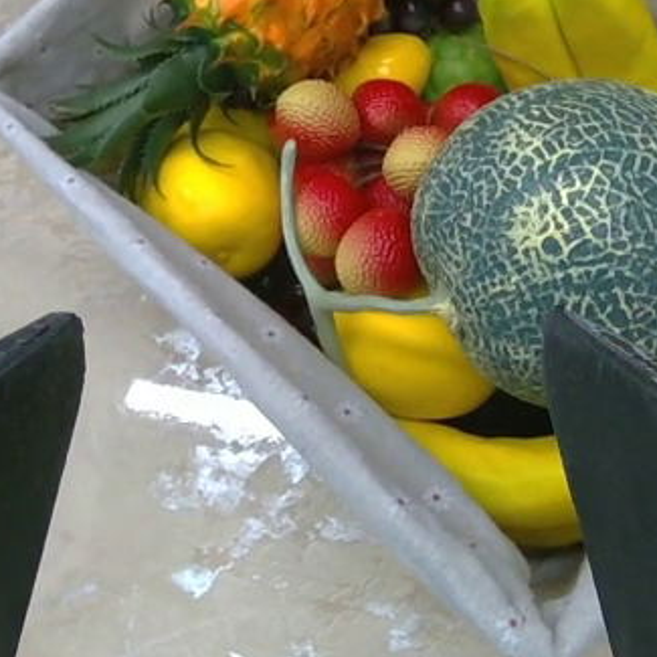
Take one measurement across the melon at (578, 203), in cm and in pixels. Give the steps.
True span ≈ 11.2 cm
Opposite edges: (495, 382), (634, 86)
Span in pixels = sqrt((634 - 495)^2 + (382 - 86)^2) = 327 px
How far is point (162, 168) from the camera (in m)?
0.394
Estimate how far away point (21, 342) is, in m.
0.124
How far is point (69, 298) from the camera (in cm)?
52.6
